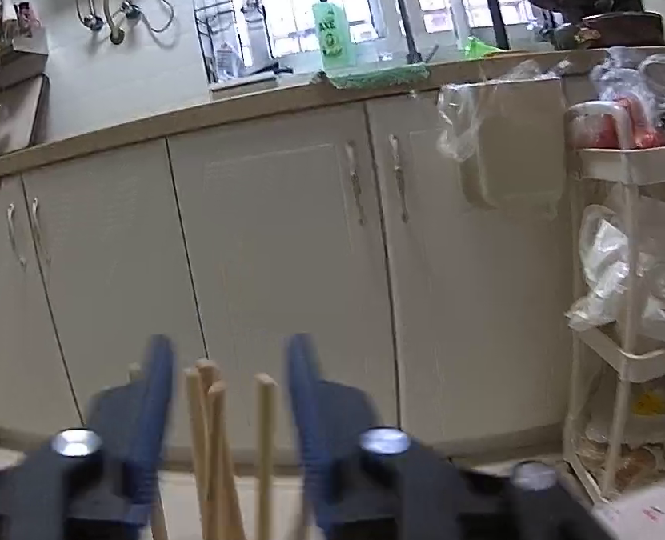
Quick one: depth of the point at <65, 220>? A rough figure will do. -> 94 cm.
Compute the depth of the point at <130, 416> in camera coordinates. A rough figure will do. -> 9 cm.
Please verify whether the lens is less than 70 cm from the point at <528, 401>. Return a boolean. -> False
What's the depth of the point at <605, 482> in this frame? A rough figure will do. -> 70 cm.
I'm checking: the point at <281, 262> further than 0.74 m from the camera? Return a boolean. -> True
